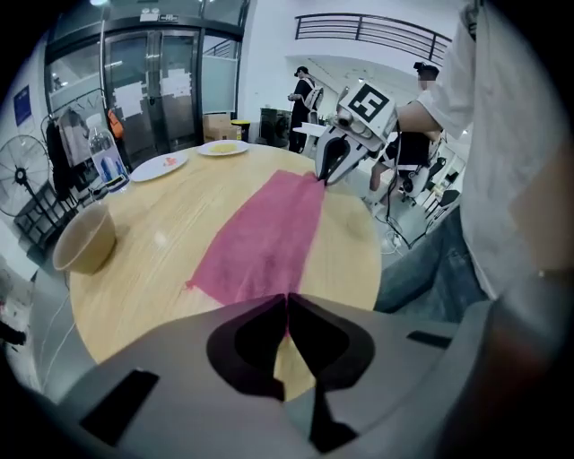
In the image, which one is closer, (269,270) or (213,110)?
(269,270)

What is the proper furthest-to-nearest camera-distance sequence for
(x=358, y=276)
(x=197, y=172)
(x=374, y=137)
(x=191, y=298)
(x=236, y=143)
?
(x=236, y=143), (x=197, y=172), (x=374, y=137), (x=358, y=276), (x=191, y=298)

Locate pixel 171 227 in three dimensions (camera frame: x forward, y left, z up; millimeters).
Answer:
(152, 156, 1)

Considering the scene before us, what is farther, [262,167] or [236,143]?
[236,143]

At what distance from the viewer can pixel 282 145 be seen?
2.923 m

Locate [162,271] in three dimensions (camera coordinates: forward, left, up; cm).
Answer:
(11.4, 13.5, -4.7)

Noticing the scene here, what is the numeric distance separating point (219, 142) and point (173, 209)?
33.4cm

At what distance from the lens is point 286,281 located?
0.452ft

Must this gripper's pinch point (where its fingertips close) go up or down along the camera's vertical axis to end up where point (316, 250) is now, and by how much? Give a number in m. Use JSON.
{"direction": "up", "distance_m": 0.025}

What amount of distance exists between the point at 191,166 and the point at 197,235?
0.229 m

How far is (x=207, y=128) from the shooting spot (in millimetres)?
2074

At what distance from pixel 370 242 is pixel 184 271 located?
9.91 inches

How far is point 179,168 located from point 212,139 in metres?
2.734

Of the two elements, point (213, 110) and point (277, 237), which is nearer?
point (277, 237)

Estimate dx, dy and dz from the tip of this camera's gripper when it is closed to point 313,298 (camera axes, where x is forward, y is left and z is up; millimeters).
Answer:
(-16, -13, 0)

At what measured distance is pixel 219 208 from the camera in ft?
0.619

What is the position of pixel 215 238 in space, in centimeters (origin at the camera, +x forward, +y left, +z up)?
(15.2, 8.5, -1.3)

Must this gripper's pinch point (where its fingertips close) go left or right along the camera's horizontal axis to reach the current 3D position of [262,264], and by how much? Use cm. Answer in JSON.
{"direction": "left", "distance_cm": 3.3}

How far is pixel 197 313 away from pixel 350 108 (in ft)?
1.130

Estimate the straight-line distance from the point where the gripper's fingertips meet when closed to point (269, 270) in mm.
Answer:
37

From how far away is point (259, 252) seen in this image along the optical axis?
0.148 m

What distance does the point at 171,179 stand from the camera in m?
0.225

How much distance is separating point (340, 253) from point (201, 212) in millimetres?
202

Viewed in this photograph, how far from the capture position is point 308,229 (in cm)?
18.3

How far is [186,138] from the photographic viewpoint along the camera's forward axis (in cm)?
213.6

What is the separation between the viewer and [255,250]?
0.149 m

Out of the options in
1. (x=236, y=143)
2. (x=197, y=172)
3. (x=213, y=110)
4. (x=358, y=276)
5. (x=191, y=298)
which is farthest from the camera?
(x=213, y=110)
